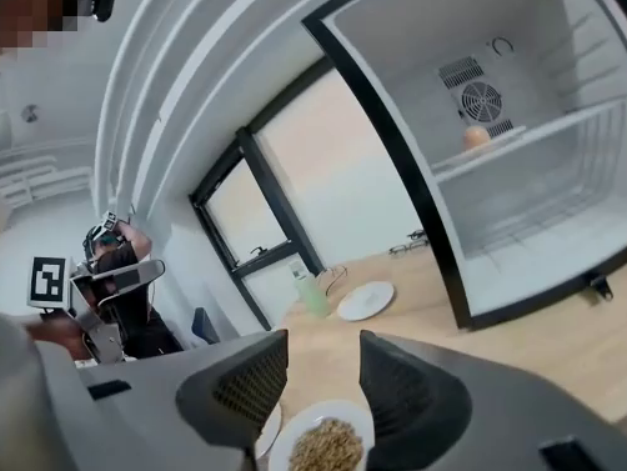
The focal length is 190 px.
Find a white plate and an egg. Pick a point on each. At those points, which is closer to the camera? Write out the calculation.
White plate: at (369, 299), depth ≈ 45.3 cm
Egg: at (477, 135), depth ≈ 20.3 cm
Comparison: 20.3 < 45.3
Answer: egg
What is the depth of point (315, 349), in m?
0.38
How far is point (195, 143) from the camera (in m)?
1.03
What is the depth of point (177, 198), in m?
1.48
